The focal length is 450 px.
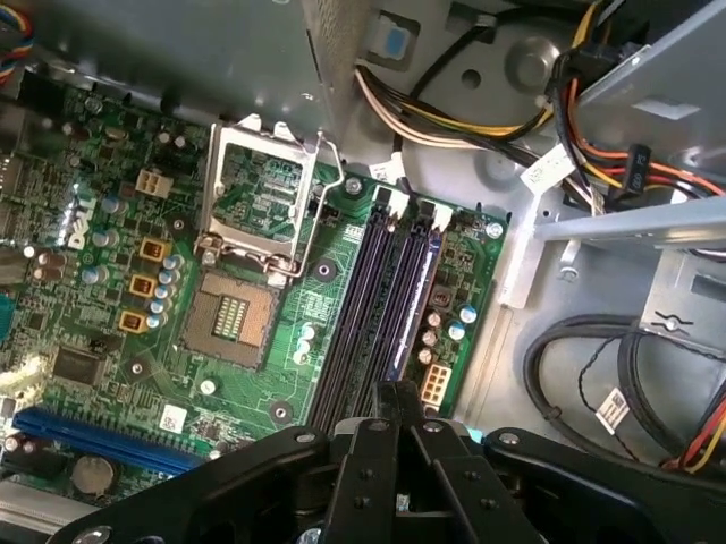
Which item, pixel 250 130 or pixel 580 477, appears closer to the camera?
pixel 580 477

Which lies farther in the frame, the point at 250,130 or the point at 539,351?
the point at 539,351

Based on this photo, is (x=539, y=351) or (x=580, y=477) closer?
(x=580, y=477)

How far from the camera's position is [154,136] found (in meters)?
0.215

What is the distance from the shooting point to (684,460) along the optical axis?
7.55 inches

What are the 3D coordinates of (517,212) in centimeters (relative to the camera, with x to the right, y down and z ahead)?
(7.9, -3.3, 22.9)

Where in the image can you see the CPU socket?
(204, 315)

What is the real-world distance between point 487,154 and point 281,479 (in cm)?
18.6

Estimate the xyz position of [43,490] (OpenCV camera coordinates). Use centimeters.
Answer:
(-16.0, 10.7, 22.2)

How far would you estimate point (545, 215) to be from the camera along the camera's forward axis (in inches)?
8.81

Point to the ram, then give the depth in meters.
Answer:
(423, 283), 0.194 meters

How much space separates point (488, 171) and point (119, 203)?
183mm

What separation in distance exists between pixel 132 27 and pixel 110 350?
15.2 cm

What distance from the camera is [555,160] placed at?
0.627 ft

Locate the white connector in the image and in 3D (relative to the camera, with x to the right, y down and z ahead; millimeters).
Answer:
(431, 385), at (32, 52, 214)

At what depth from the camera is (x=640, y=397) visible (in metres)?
0.204

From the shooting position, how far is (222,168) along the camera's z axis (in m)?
0.203

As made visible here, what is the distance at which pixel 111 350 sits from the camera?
0.221 metres

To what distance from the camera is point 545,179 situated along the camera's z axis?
0.639ft

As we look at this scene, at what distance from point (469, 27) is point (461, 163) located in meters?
0.068
